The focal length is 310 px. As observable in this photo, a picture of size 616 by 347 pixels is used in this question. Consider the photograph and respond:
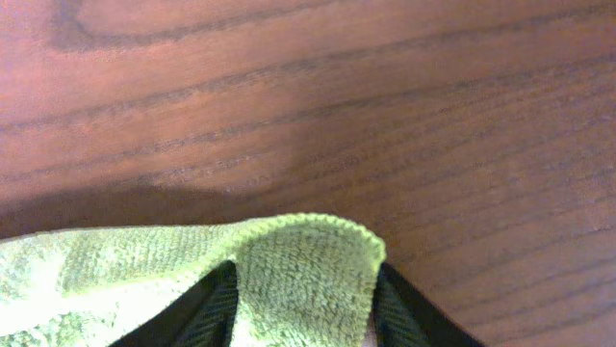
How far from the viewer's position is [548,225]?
94mm

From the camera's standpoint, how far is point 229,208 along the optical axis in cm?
10.9

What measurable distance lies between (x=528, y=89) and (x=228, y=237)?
0.103 metres

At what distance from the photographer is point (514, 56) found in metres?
0.097

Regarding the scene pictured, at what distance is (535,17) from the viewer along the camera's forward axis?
0.317 feet

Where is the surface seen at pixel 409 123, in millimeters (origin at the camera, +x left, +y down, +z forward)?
(-34, -16, 101)

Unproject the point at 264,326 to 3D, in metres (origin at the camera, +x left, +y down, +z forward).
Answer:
(0.013, 0.047, 0.095)

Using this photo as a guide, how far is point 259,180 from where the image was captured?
0.355 feet

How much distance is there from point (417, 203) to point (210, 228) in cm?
6.6

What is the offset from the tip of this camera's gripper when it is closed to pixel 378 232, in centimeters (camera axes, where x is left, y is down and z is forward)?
(-2.4, -1.5, 0.6)

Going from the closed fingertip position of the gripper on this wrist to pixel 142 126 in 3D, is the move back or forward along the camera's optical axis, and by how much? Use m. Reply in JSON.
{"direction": "forward", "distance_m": 0.022}

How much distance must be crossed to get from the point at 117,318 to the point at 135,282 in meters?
0.016

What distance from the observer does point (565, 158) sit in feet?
0.308

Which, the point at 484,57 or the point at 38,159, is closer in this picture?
the point at 484,57

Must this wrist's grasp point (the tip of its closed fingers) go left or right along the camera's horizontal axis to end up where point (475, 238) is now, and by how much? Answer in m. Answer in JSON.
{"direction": "right", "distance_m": 0.053}

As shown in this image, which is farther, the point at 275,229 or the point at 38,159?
the point at 38,159

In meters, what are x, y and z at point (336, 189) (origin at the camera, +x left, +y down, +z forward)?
(-0.010, 0.006, 0.104)

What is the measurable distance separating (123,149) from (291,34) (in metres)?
0.076

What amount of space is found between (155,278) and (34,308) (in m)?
0.044

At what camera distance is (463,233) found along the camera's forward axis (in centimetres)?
9.7

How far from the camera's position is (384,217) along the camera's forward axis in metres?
0.101

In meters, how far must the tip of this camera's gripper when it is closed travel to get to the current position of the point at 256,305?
0.016

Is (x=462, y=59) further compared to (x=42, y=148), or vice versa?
(x=42, y=148)

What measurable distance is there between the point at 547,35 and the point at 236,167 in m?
0.108

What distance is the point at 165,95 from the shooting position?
0.115 m
